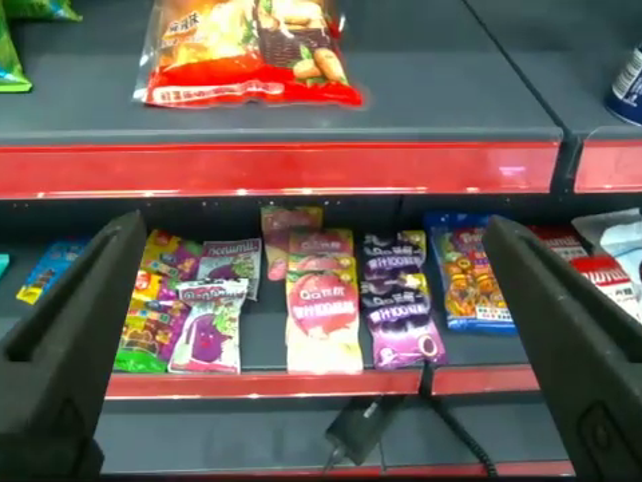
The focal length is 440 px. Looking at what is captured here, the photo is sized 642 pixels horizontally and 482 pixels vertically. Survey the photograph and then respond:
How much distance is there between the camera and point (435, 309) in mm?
710

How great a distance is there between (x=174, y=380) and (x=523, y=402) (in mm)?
810

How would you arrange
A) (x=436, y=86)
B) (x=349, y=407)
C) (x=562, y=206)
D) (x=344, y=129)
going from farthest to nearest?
(x=349, y=407) → (x=562, y=206) → (x=436, y=86) → (x=344, y=129)

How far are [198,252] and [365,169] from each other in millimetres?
483

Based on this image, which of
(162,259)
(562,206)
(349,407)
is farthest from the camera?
(349,407)

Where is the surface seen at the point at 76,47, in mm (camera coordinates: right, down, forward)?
(-240, -190, 414)

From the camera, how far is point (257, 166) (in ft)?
1.075

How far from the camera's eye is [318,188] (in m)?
0.338

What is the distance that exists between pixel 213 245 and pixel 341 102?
0.470m

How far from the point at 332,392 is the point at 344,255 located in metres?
0.226

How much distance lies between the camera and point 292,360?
64.2 centimetres

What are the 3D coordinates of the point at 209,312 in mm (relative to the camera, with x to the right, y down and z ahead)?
(-171, 110, 657)

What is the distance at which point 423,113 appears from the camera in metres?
0.360

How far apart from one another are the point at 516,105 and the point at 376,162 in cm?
13.6

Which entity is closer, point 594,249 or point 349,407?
point 594,249

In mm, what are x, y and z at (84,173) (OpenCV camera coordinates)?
(-179, -51, 319)

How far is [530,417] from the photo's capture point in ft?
3.397

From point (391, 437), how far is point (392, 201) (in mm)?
535

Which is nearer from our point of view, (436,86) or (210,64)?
(210,64)

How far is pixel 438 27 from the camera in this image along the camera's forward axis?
0.479 meters

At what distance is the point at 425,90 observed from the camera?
0.385 metres

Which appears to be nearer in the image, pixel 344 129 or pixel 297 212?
pixel 344 129

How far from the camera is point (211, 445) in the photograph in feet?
2.945
